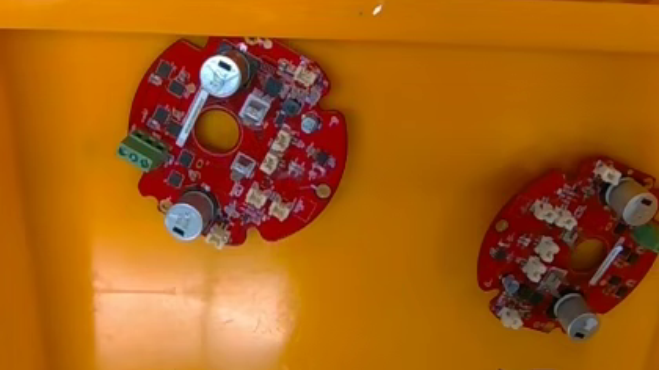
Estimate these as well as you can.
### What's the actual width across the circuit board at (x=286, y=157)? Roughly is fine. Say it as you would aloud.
ninety-one millimetres

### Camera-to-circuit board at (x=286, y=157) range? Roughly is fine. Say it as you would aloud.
two hundred fifty-three millimetres

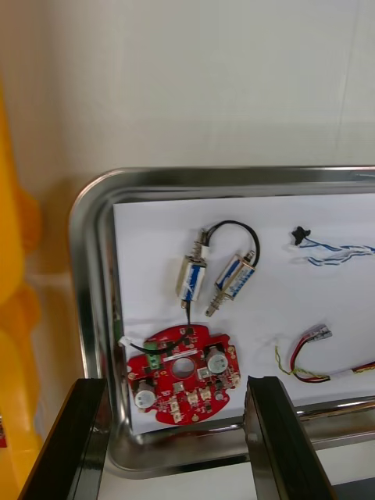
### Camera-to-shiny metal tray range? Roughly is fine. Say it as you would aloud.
one hundred ninety-one millimetres

